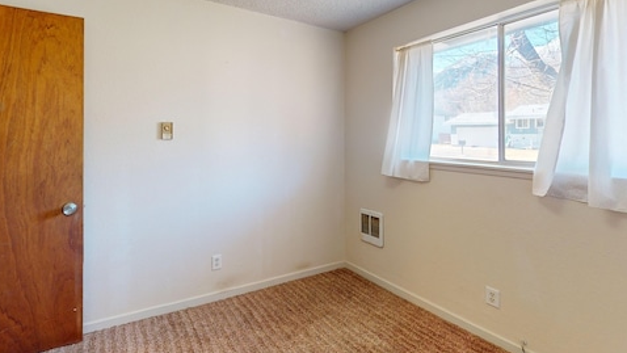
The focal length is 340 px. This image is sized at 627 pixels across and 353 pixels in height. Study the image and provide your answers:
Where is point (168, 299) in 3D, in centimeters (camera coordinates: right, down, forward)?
(-111, 94, 247)

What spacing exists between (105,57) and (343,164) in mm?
2284

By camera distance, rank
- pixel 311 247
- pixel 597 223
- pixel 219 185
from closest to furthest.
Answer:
pixel 597 223
pixel 219 185
pixel 311 247

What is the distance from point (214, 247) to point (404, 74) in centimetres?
207

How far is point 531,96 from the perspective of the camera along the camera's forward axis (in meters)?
2.17

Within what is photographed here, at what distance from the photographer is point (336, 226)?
137 inches

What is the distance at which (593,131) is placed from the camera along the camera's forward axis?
6.01 feet

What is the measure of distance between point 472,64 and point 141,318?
2.96 metres

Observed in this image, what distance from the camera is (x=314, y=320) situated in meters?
2.47

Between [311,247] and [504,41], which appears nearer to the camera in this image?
[504,41]

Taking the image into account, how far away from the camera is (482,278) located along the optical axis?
238 cm

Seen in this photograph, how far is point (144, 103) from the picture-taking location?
89.8 inches

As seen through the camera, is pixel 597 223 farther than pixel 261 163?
No

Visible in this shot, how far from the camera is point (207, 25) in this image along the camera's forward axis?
2537 mm

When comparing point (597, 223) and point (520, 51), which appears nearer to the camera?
point (597, 223)

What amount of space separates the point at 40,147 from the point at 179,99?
0.95 m

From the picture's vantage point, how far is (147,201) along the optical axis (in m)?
2.34

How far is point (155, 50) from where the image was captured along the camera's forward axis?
2.31 meters

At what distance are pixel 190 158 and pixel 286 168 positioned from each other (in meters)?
0.90

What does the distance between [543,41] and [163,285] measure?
2.95 m

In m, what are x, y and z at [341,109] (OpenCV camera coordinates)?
(0.26, -0.67, 3.44)

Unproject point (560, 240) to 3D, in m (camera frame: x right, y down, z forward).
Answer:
(1.31, 0.34, 2.00)

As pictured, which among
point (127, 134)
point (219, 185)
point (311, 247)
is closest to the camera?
point (127, 134)
